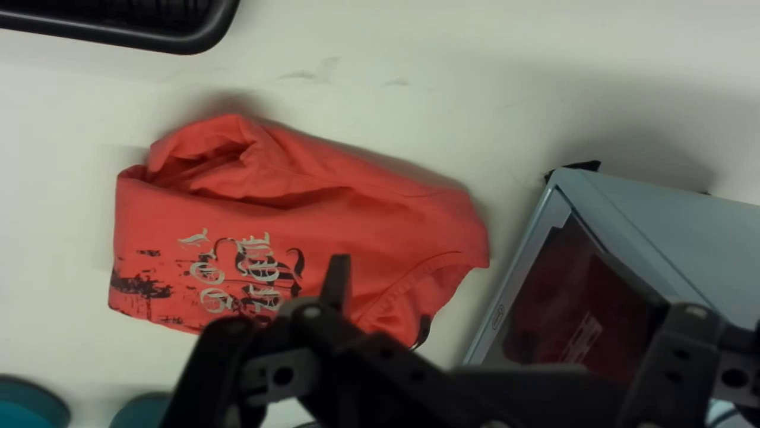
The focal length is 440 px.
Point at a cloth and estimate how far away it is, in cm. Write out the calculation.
Pixel: (249, 201)
Endpoints: (115, 216), (487, 243)
Span in the image = sqrt((487 - 115)^2 + (243 - 216)^2) = 373 px
Actual span: about 29.6 cm
Distance from the camera = focal length * actual span / span in the image = 440 * 29.6 / 373 = 34.9 cm
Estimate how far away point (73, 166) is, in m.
0.34
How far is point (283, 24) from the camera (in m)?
0.29
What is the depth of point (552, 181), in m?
0.33
